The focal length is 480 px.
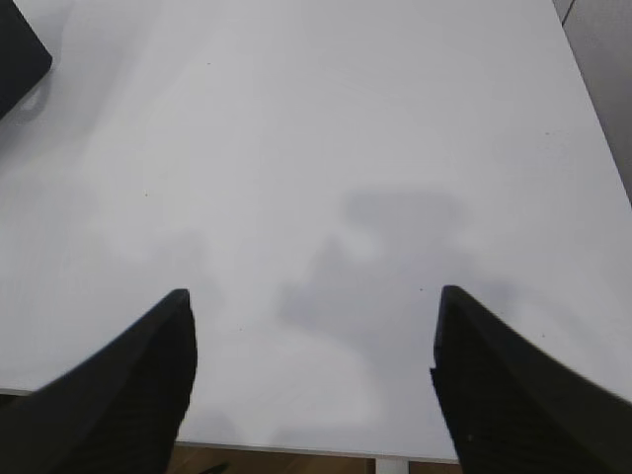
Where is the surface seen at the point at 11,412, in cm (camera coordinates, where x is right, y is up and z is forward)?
(-4.4, -2.8, 6.9)

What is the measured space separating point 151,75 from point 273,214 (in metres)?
0.214

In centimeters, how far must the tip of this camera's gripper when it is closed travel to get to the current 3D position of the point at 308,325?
24.3

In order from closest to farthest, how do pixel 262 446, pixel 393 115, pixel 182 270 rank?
pixel 262 446, pixel 182 270, pixel 393 115

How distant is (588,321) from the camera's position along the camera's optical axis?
14.26 inches

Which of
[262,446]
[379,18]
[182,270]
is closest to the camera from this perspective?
[262,446]

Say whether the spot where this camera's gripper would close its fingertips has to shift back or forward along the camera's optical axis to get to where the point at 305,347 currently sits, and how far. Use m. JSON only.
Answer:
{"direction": "forward", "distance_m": 0.229}

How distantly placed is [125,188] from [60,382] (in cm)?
36.9

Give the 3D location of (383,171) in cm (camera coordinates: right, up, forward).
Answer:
(5.9, 4.3, 43.7)

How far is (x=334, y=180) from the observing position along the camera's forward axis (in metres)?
0.431

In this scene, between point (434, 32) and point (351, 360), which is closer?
point (351, 360)

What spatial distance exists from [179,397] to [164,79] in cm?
44.7

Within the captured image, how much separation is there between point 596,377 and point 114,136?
0.441 m

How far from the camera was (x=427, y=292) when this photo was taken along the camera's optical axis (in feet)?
1.226

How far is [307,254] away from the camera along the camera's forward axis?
39.0 centimetres

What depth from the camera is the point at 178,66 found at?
1.663 feet

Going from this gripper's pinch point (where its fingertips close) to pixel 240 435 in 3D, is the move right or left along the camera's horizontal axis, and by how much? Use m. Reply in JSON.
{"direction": "left", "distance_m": 0.050}

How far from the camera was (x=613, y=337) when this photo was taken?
356mm

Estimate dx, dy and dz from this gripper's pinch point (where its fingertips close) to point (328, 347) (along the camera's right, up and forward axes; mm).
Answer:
(8, -67, 229)

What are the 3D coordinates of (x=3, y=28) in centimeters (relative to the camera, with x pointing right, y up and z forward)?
(-26.7, 16.2, 41.3)

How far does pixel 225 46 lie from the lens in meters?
0.527

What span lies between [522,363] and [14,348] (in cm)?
36.8

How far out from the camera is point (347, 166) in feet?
1.441

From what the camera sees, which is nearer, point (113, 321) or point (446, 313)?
point (446, 313)

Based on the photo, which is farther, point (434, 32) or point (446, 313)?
point (434, 32)

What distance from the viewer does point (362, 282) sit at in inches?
14.86

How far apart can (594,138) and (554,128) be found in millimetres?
37
